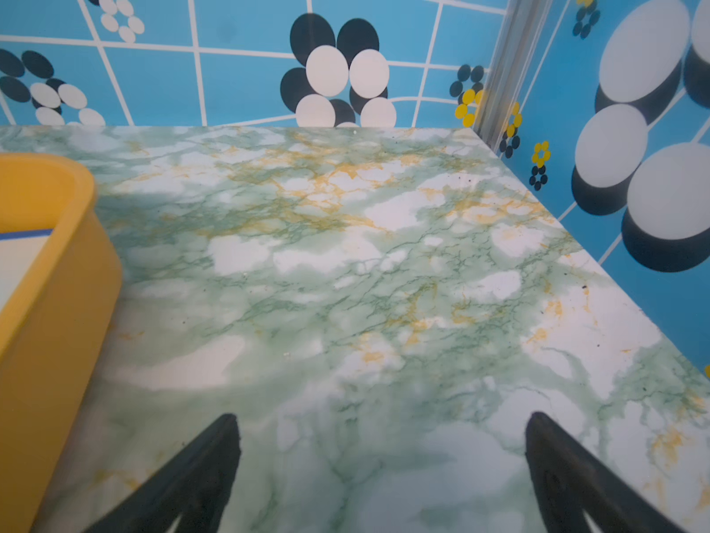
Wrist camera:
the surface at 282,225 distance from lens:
10 inches
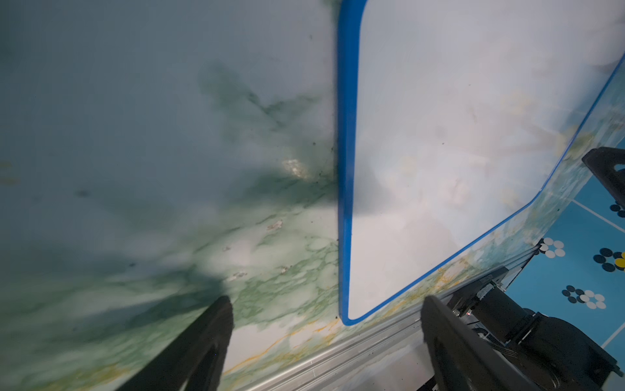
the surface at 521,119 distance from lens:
6 inches
